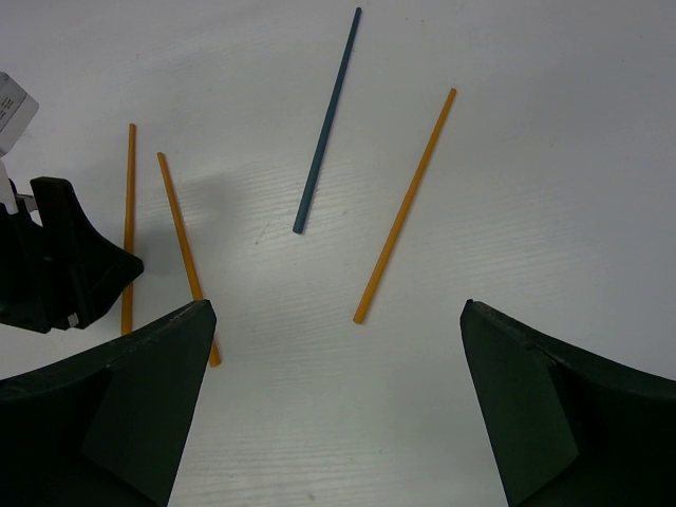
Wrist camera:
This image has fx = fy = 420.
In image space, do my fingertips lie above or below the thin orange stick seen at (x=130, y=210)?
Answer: In the 2D image, the fingertips are below the thin orange stick seen at (x=130, y=210).
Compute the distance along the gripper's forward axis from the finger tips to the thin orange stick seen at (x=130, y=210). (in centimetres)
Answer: Looks like 17.9 centimetres.
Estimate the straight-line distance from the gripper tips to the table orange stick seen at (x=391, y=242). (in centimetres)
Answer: 16.1 centimetres from the fingertips.
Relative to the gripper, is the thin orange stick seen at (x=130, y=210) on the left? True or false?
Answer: true
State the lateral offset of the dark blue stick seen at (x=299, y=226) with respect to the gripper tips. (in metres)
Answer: I'd say 0.028 metres to the left.
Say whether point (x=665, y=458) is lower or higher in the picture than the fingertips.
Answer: Point (x=665, y=458) is lower in the picture.
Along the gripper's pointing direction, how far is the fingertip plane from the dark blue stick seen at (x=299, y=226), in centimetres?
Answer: Approximately 14.3 centimetres.
